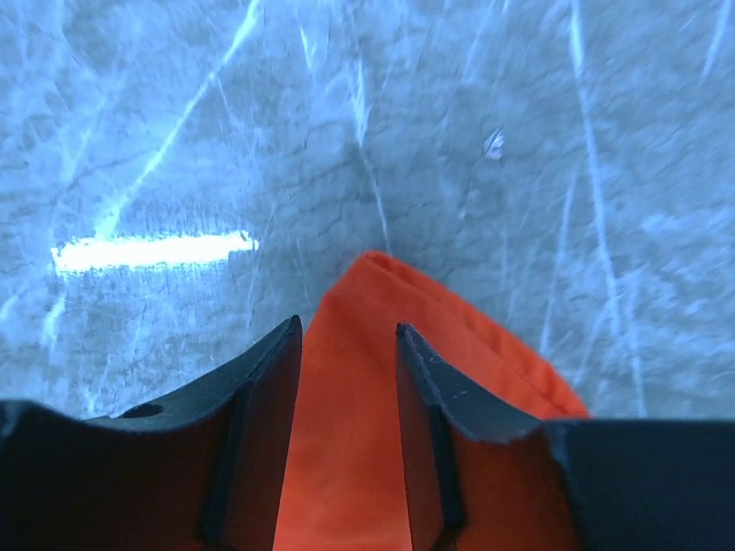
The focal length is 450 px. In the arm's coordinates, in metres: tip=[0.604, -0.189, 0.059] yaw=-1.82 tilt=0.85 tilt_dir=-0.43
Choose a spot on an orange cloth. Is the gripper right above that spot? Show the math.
Orange cloth: at (342, 502)
Where the gripper would land: (335, 318)
Gap right in the picture ≈ 0.004 m
Gap up in the picture ≈ -0.078 m
Picture right, in the arm's axes = (cos(yaw), sin(yaw)) = (cos(-1.82), sin(-1.82)) = (-0.247, -0.969)
Picture up, in the arm's axes = (-sin(yaw), cos(yaw)) = (0.969, -0.247)
Move = gap right · picture right + gap up · picture up = 0.004 · (-0.247, -0.969) + (-0.078) · (0.969, -0.247) = (-0.077, 0.015) m
New position = tip + move = (0.604, -0.189) + (-0.077, 0.015) = (0.527, -0.174) m
Length of the move = √((-0.077)² + 0.015²) = 0.078 m
Lined up (within 0.02 m)? 0.078 ≥ 0.02, so no
